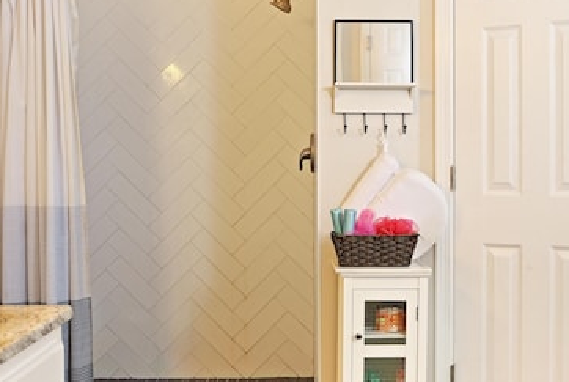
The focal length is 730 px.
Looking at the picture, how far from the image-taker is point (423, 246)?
272 centimetres

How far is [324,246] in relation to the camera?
2.85 m

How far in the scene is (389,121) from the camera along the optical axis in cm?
281

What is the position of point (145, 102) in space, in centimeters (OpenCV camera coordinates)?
(-71, -45, 377)

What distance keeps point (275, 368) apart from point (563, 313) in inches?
65.2

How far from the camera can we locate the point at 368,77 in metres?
2.80

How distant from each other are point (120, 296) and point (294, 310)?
2.95 ft

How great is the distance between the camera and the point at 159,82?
3765 millimetres

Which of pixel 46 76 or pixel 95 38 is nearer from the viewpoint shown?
pixel 46 76

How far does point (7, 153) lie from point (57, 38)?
0.48m

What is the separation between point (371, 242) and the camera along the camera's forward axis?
2553 mm

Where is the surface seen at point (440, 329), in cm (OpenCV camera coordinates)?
(60, 53, 278)

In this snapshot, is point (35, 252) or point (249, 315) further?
point (249, 315)

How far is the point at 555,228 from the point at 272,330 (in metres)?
1.68

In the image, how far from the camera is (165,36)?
376cm

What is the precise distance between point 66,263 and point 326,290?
40.2 inches

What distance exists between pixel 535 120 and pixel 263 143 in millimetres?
1533

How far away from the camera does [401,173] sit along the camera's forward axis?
8.94 feet

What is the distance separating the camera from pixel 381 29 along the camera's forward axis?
2.80 meters

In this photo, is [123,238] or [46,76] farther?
[123,238]

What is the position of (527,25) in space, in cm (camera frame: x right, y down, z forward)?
(89, -61, 263)
